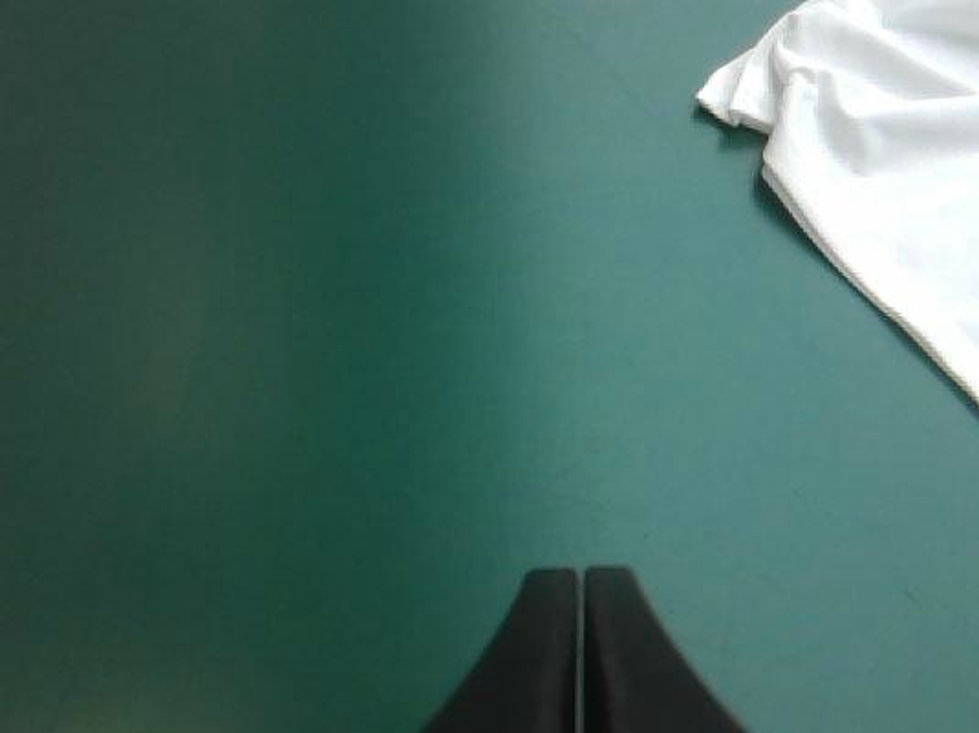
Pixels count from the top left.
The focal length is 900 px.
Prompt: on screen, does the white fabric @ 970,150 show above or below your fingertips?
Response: above

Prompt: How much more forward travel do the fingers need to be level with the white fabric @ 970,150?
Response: 39.3 cm

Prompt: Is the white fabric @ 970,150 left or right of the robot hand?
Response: right

